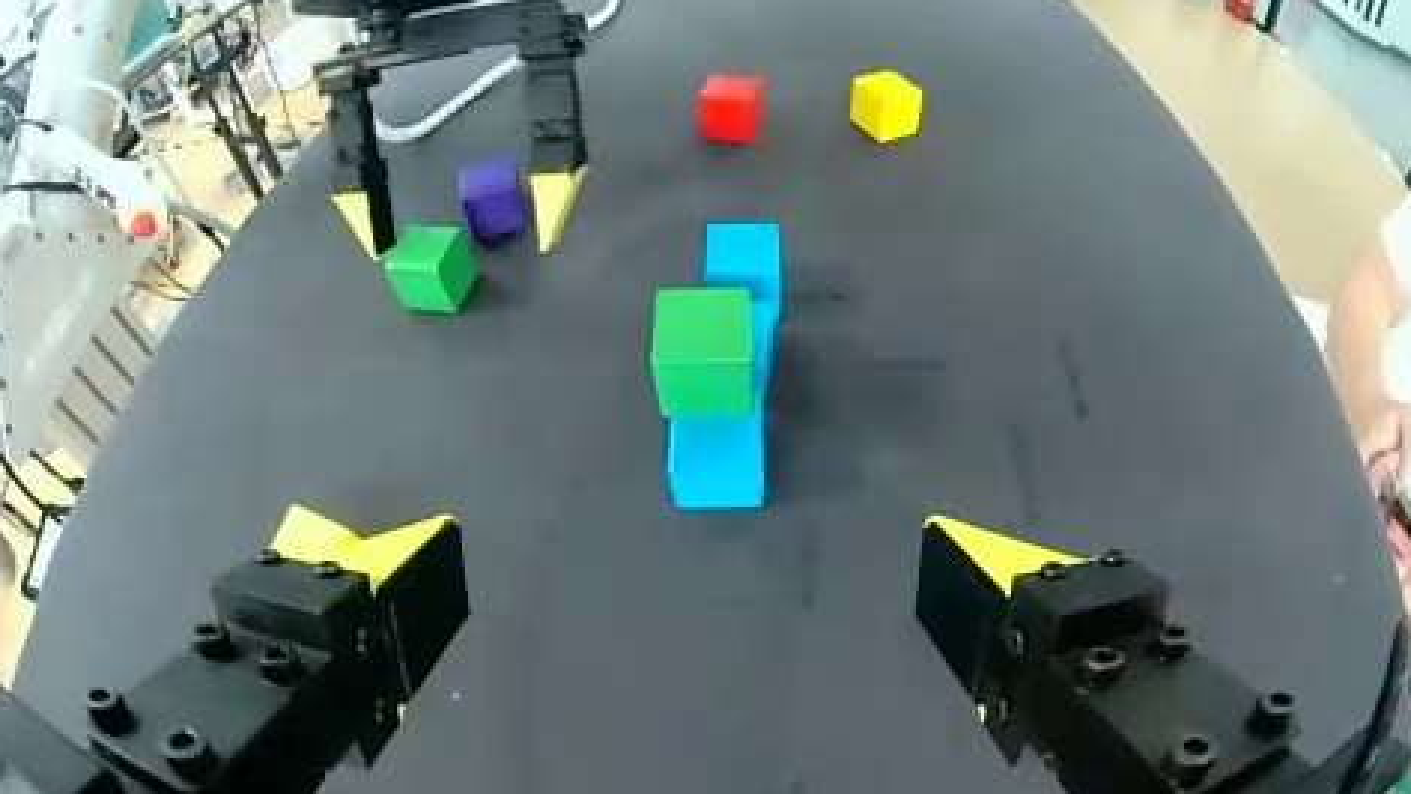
Operator: In image coordinates, must the green cube at pixel 705,326 move up or down to reach the yellow cube at pixel 884,111?
Robot: up
Operator: Is the green cube at pixel 705,326 skinnier than 0.05 meters?
Robot: yes
Operator: On the image's horizontal axis, does the yellow cube at pixel 884,111 fall left or right of the purple cube at pixel 493,192?
Robot: right
